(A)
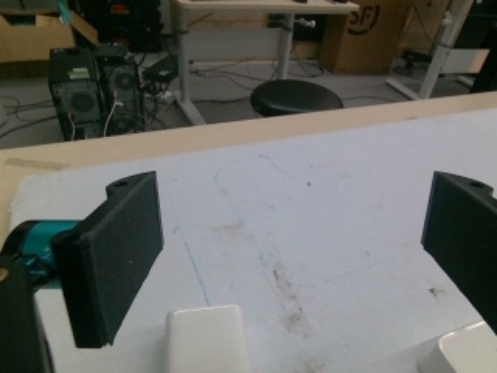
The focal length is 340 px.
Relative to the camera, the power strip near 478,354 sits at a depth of 195 mm.
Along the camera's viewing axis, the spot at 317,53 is 2836 mm out.
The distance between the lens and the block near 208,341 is 194 mm.
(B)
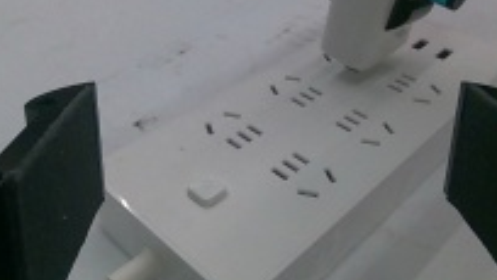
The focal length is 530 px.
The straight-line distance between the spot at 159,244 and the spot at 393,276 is 92 mm.
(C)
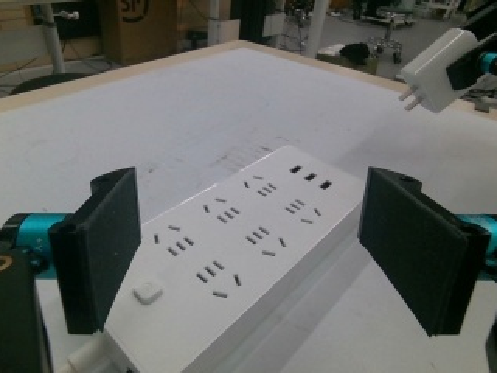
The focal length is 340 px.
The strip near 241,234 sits 215 mm from the camera.
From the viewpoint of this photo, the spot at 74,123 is 365 mm away.
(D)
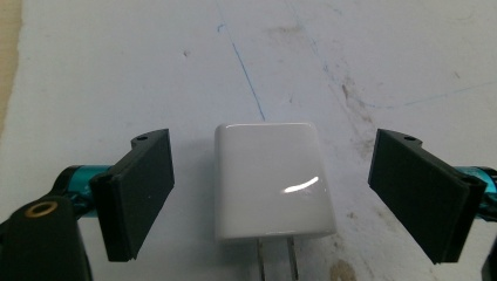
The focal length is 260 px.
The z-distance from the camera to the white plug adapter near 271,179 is 101 mm.
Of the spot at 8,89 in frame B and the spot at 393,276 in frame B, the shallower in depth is the spot at 393,276 in frame B.
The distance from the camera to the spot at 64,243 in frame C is 68 mm.
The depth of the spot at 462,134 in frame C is 456 mm.
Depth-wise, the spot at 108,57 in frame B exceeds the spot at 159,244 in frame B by 147 mm.
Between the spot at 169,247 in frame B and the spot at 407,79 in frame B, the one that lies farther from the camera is the spot at 407,79 in frame B.
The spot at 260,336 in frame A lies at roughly 228 mm from the camera.
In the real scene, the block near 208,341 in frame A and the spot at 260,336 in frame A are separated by 47 mm, point to point.
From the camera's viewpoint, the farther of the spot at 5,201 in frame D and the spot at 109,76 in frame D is the spot at 109,76 in frame D.
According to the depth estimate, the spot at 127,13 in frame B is 379 mm from the camera.
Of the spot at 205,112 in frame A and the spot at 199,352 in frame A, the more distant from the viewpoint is the spot at 205,112 in frame A.
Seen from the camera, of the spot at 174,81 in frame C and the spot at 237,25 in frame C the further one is the spot at 237,25 in frame C.
